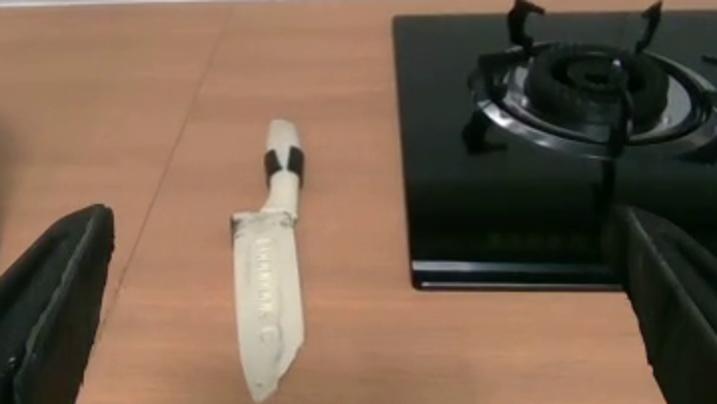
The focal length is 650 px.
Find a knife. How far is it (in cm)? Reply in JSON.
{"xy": [270, 279], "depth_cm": 40.9}
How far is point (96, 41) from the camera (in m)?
0.67
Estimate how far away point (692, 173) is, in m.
0.48
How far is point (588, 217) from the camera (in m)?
0.46
